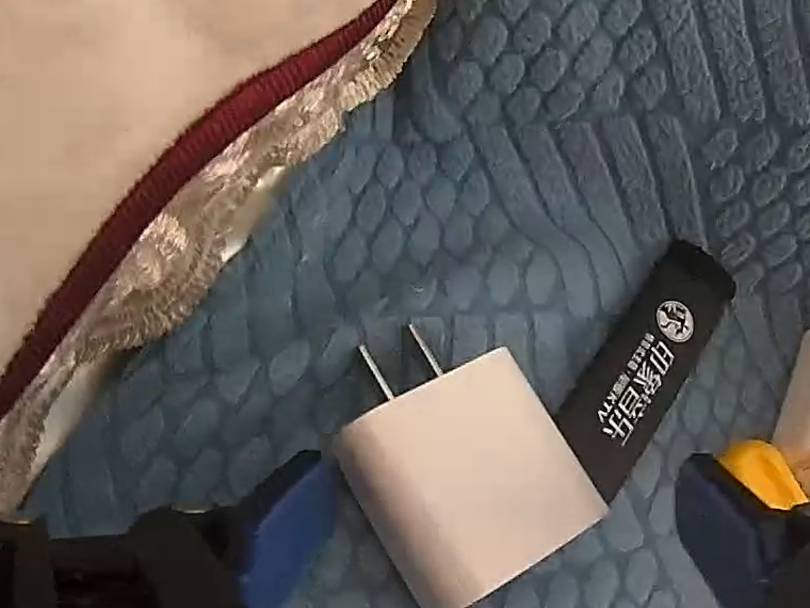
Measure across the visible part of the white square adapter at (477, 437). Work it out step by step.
Real span ≈ 4.3 cm
Edges: (363, 509), (540, 399)
Span in pixels = √((540 - 363)² + (509 - 399)²) = 208 px
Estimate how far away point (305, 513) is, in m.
0.121
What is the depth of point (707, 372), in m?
0.217
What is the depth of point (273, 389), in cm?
16.4
